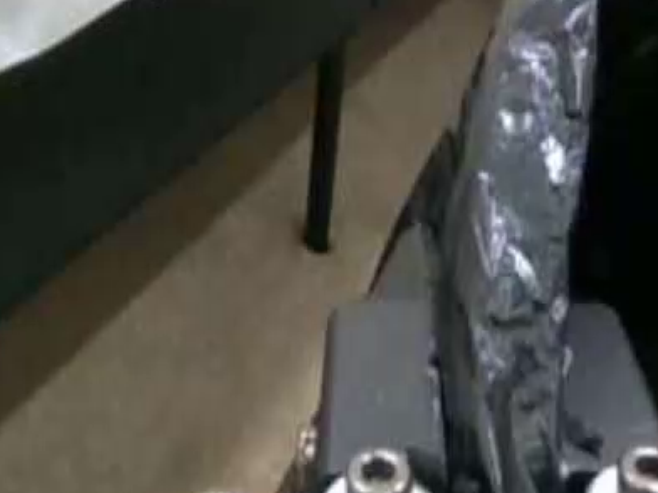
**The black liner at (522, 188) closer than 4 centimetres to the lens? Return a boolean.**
False

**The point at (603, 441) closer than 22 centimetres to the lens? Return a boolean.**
True

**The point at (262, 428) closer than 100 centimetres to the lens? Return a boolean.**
True

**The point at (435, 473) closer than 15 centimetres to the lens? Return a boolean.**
True

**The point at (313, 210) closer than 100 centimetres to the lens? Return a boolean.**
True

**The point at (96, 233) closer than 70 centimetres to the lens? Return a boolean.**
True

